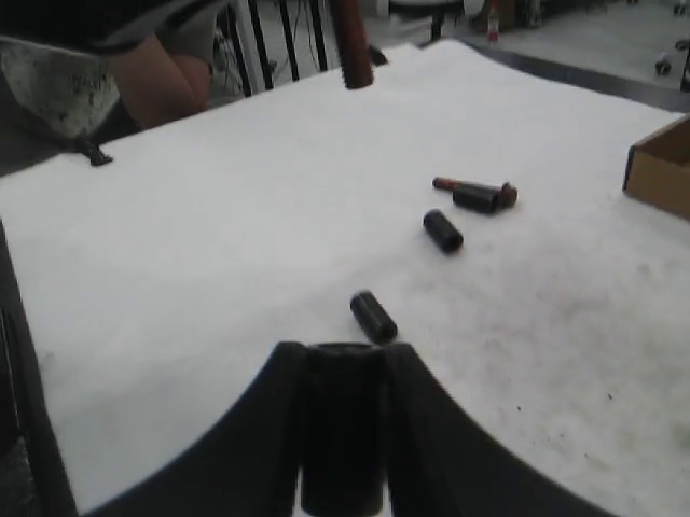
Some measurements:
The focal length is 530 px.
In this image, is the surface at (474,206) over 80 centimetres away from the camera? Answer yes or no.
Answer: no
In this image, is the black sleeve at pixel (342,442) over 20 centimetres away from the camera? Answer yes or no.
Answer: no
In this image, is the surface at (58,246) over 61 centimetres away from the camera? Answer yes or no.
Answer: no
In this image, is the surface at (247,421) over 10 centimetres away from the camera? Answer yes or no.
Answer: no
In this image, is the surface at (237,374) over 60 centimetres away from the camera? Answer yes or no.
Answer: no
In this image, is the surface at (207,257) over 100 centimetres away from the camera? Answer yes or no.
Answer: no
